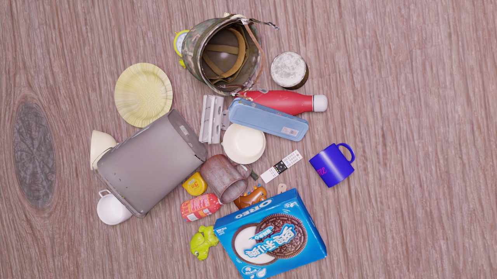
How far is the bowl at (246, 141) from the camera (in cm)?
95.8
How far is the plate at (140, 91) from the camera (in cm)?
103.8
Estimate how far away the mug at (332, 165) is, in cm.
90.3
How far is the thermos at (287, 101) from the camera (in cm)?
92.6
